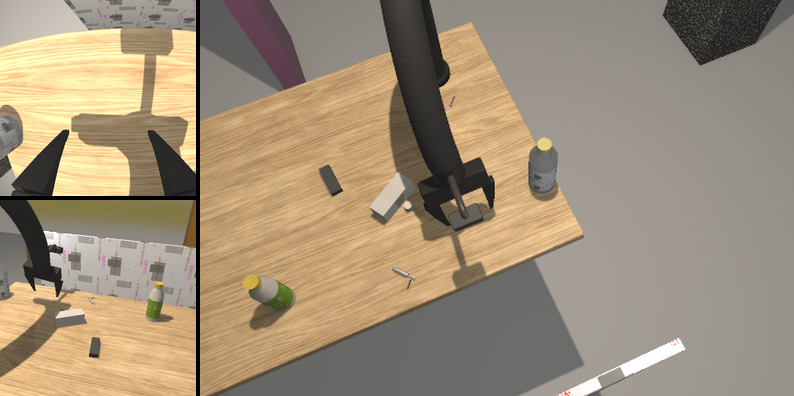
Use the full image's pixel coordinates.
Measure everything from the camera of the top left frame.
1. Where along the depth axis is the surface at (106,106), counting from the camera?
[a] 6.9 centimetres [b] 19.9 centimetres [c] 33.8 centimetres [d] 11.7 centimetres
b
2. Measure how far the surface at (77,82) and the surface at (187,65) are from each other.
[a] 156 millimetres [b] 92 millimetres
a
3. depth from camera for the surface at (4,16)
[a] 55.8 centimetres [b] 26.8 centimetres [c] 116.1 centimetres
c
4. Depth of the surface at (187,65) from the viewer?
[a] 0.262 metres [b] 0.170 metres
b
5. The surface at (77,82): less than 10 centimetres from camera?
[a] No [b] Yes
a
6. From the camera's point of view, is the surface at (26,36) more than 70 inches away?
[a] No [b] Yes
a
